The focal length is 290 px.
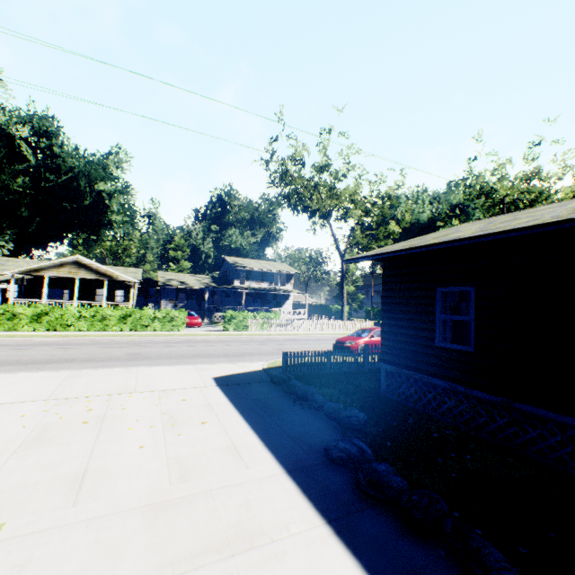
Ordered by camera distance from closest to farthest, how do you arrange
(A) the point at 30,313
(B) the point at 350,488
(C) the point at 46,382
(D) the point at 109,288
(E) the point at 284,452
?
(B) the point at 350,488 < (E) the point at 284,452 < (C) the point at 46,382 < (A) the point at 30,313 < (D) the point at 109,288

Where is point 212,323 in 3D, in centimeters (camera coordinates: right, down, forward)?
(-894, 433, 3425)

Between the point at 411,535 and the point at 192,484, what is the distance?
3.21m

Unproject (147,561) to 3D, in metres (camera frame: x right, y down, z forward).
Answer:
(-1.55, 3.04, 3.20)

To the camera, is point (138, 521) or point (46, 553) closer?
point (46, 553)

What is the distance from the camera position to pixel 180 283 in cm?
4075

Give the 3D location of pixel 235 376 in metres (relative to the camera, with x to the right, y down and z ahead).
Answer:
(-1.96, 3.40, 10.92)

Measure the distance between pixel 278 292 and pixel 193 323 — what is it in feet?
53.9

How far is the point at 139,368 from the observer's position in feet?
37.4

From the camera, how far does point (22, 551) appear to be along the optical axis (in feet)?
10.7

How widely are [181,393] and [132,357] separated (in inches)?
248

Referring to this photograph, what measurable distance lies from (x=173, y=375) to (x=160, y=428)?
14.5 feet

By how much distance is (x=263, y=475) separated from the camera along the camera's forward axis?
487cm

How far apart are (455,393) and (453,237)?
400 cm

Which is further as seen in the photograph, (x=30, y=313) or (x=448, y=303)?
(x=30, y=313)

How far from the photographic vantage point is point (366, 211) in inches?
1356

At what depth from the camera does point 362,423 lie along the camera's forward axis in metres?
6.71

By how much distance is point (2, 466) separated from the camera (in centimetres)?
477

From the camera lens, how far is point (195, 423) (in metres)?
6.77

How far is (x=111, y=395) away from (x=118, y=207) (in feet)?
200

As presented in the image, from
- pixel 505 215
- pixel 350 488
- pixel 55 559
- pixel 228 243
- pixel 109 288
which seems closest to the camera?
pixel 55 559

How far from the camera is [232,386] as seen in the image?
9773 millimetres

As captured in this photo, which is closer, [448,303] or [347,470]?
[347,470]
